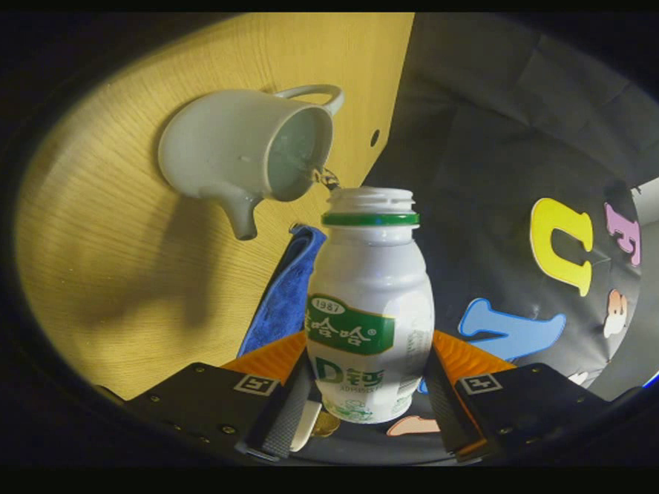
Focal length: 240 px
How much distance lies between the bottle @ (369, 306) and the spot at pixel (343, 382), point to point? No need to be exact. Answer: The actual distance between the bottle @ (369, 306) and the spot at pixel (343, 382) is close to 0.05 m.
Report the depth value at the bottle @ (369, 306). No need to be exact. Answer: The camera is separated from the bottle @ (369, 306) by 0.08 m.
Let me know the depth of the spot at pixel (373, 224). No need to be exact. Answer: Measured from the camera, the spot at pixel (373, 224) is 0.09 m away.
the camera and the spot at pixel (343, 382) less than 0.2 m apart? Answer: yes
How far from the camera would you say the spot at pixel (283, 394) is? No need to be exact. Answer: The camera is separated from the spot at pixel (283, 394) by 0.07 m.
